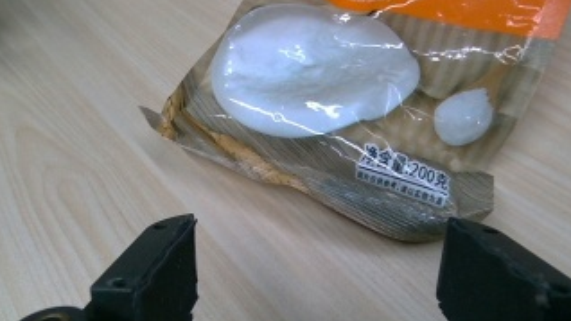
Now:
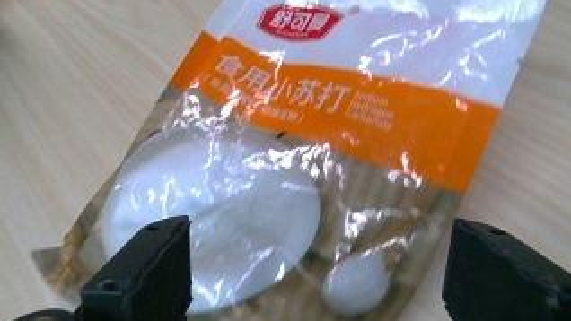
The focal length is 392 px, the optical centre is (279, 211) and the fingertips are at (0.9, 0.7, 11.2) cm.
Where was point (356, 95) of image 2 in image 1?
out of view
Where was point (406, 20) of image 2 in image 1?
out of view
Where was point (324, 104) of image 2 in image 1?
out of view
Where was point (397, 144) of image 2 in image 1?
[490, 14]
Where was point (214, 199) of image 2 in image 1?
[319, 58]
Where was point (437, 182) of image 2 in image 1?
[529, 33]
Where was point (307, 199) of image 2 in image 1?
[405, 57]
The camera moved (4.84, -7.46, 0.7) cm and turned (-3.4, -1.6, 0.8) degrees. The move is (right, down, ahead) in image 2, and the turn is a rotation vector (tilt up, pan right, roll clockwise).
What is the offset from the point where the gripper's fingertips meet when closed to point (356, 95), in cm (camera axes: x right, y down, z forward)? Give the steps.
Match in image 1: out of view, so can't triangulate
Depth by eye ~ 16.7 cm
Right of the camera = (x - centre x) * depth / focal length = (356 - 279) * 16.7 / 392 = 3.3 cm
Down from the camera = (y - centre y) * depth / focal length = (95 - 211) * 16.7 / 392 = -4.9 cm
Offset = (right, down, depth) - fingertips = (3.3, -4.9, 16.7) - (0.9, 0.7, 11.2) = (2.4, -5.6, 5.5) cm
Between the fingers? no
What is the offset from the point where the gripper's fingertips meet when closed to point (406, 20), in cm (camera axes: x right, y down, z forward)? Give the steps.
Match in image 1: out of view, so can't triangulate
Depth by eye ~ 17.2 cm
Right of the camera = (x - centre x) * depth / focal length = (406 - 279) * 17.2 / 392 = 5.6 cm
Down from the camera = (y - centre y) * depth / focal length = (20 - 211) * 17.2 / 392 = -8.4 cm
Offset = (right, down, depth) - fingertips = (5.6, -8.4, 17.2) - (0.9, 0.7, 11.2) = (4.7, -9.1, 6.0) cm
Between the fingers? no
